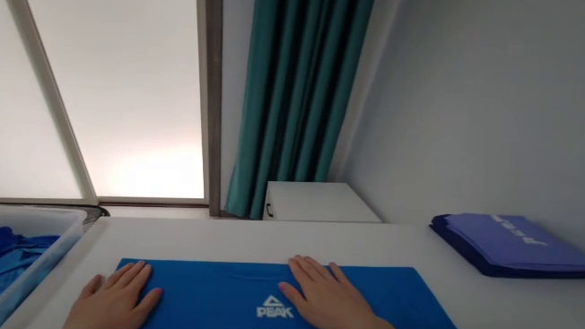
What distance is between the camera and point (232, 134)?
1409 mm

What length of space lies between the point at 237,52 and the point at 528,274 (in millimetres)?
1244

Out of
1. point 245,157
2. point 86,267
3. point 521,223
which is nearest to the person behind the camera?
point 86,267

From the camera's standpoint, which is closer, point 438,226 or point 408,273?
point 408,273

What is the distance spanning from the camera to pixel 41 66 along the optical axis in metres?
1.191

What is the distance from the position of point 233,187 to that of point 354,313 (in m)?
1.267

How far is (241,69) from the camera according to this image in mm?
1217

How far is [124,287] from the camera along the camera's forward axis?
1.152ft

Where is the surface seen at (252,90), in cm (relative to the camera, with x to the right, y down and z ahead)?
(-17.8, -42.1, 123.6)

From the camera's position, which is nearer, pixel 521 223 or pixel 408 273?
pixel 408 273

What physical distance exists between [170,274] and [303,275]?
0.212m

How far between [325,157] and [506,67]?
29.25 inches

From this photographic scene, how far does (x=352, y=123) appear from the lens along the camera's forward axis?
160.7 centimetres

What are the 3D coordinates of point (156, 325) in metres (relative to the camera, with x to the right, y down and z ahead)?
(-0.169, 0.271, 0.310)

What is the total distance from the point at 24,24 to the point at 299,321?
1744mm

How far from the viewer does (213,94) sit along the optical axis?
1.345 metres

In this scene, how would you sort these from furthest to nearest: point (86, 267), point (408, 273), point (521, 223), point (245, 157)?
point (245, 157) → point (521, 223) → point (408, 273) → point (86, 267)

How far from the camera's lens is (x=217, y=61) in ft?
4.099

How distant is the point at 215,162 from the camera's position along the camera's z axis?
1.533 meters

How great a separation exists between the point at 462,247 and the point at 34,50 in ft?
5.996

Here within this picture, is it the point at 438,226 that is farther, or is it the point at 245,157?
the point at 245,157

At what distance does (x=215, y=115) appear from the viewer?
55.47 inches

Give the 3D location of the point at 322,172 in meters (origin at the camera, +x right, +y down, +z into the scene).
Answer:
(0.143, 0.055, 1.487)
